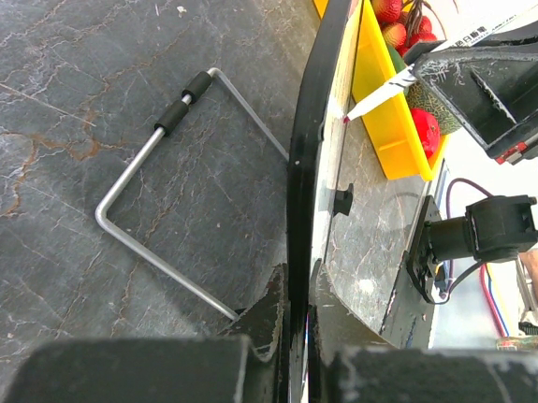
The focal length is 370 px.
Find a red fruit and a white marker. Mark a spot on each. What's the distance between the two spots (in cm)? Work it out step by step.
Red fruit: at (427, 125), depth ≈ 47.5 cm
White marker: at (479, 32), depth ≈ 21.0 cm
Gap in the image plane ≈ 6.0 cm
Depth gap = 47.5 - 21.0 = 26.5 cm
Distance = √(gap in the image plane² + depth gap²) = √(6.0² + 26.5²) = 27.2 cm
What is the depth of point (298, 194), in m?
0.10
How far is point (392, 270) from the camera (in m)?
0.47
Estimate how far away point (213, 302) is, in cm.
22.9
